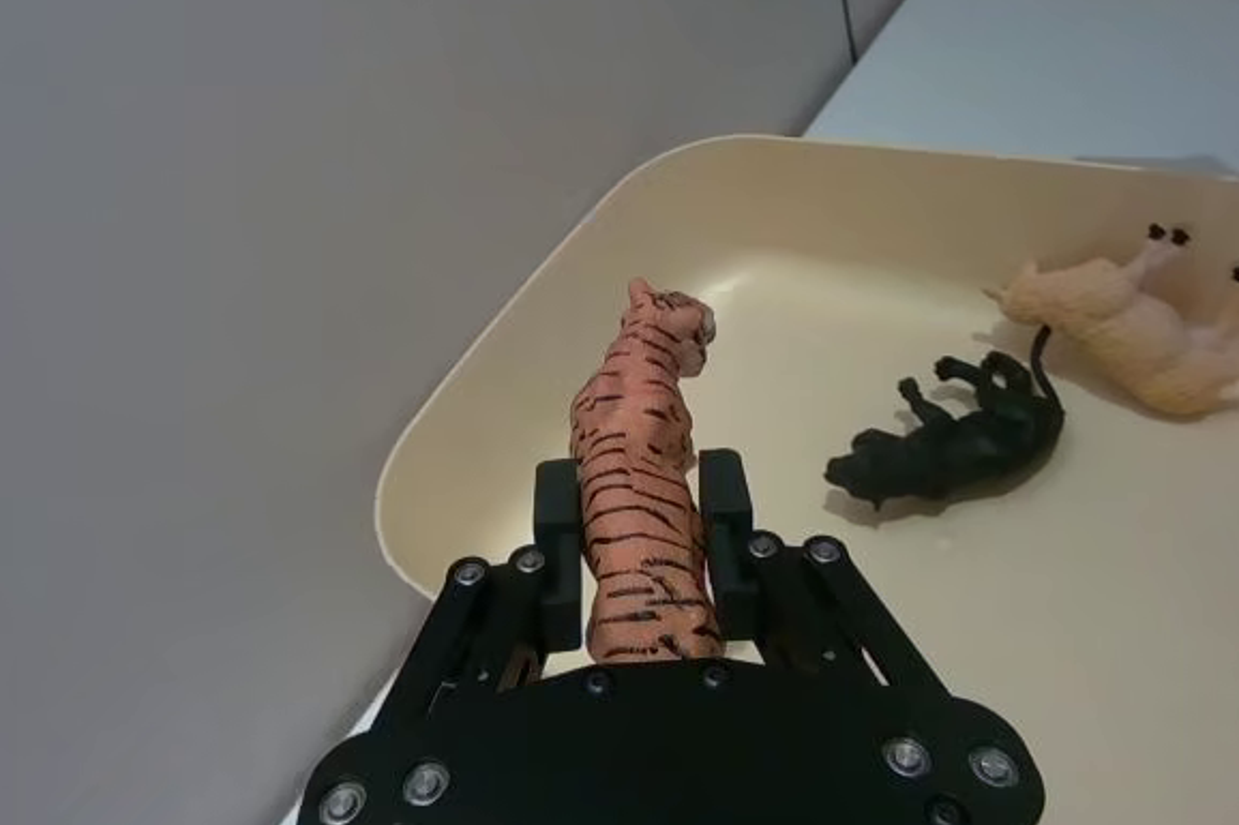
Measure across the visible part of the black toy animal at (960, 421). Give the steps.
Physical size ≈ 9.0 cm
Edge pixels: (829, 467), (1053, 389)
Apparent size = √((1053 - 829)² + (467 - 389)²) = 237 px
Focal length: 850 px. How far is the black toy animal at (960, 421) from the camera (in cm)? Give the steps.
Depth = focal length · physical size / apparent size = 850 · 9.0 / 237 = 32.3 cm
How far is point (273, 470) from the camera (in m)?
0.277
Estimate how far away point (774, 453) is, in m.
0.353
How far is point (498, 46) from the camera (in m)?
0.320
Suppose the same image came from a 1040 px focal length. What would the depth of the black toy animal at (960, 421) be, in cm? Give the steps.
Depth = focal length · physical size / apparent size = 1040 · 9.0 / 237 = 39.5 cm
